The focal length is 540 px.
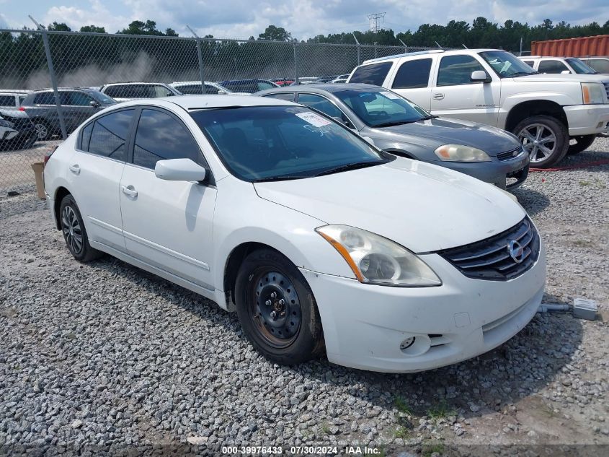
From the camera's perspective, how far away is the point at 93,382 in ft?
10.9

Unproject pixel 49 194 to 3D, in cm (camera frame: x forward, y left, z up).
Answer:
(548, 258, 34)

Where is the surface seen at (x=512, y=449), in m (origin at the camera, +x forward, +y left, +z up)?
(2.56, -0.98, -1.04)

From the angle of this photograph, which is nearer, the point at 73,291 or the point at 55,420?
the point at 55,420

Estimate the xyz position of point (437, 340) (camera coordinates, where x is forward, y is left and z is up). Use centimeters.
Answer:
(282, -69, -58)

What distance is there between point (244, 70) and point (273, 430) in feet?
36.0

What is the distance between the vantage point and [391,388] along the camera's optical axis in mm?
3080

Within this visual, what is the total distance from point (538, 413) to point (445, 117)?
242 inches

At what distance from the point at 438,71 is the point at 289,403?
7.61 meters

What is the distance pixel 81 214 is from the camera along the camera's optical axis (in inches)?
195

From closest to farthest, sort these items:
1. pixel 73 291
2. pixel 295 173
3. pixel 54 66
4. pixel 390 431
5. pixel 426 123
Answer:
pixel 390 431 → pixel 295 173 → pixel 73 291 → pixel 426 123 → pixel 54 66

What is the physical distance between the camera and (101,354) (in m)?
3.64

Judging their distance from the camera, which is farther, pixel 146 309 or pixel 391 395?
pixel 146 309

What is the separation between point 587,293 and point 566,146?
5.03 meters

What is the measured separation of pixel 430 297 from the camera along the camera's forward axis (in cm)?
273

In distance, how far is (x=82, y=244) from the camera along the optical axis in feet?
17.1

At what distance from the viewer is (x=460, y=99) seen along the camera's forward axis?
9008 millimetres

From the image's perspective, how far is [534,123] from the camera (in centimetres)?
848

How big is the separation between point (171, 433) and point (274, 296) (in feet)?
3.08

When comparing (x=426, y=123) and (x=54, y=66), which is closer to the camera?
(x=426, y=123)

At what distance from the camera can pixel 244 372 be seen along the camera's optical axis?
3.32 m

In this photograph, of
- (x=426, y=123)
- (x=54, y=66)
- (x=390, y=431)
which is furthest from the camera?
(x=54, y=66)

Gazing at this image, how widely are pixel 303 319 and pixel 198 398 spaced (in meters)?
0.76
